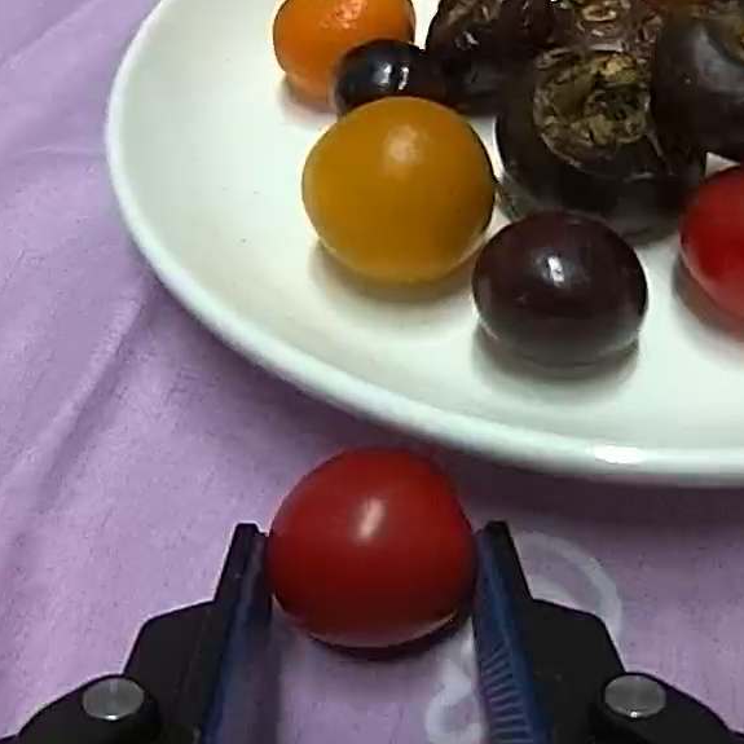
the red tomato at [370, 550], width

3.0 centimeters

